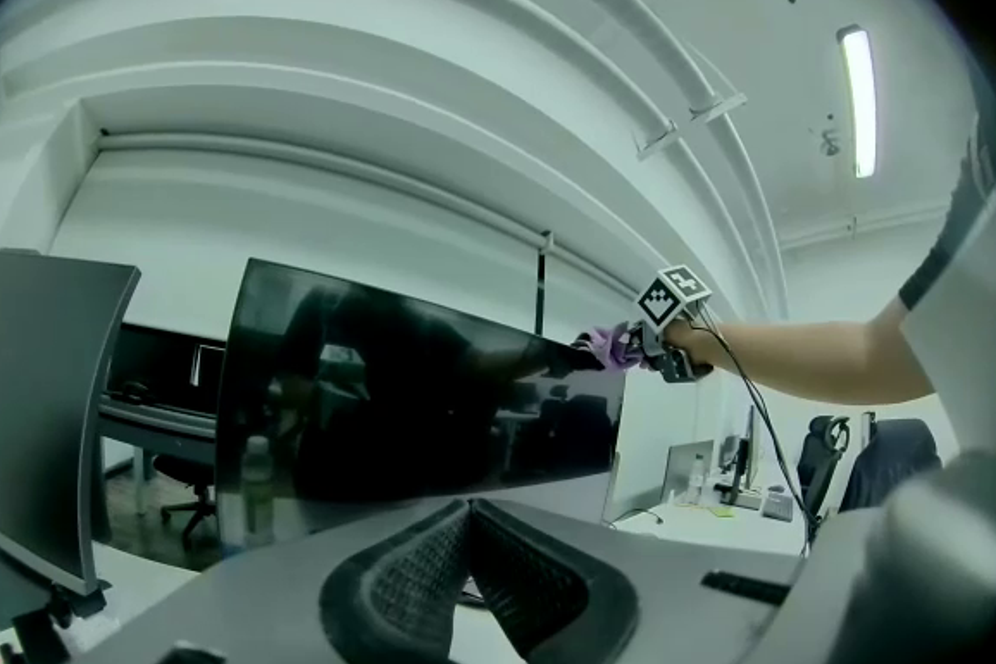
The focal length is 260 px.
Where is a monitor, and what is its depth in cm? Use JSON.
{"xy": [379, 395], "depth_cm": 27.1}
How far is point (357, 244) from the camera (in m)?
0.681
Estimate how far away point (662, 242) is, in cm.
110.9
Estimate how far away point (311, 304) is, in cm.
23.7
